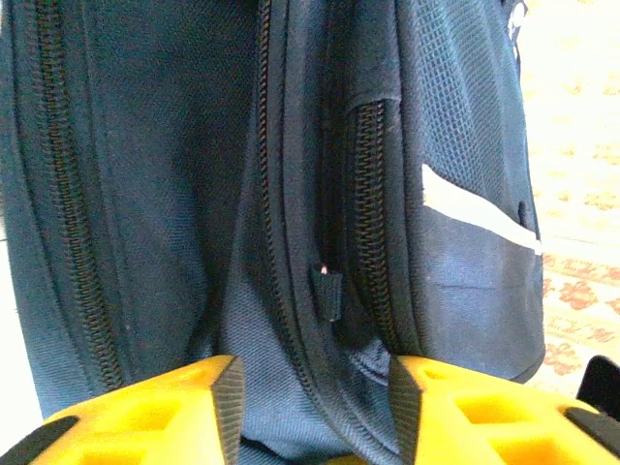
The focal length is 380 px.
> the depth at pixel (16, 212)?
0.095 m
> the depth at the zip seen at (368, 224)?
0.092 m
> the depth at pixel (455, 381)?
0.074 m
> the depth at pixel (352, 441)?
0.104 m
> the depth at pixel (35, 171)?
0.091 m
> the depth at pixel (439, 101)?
0.099 m
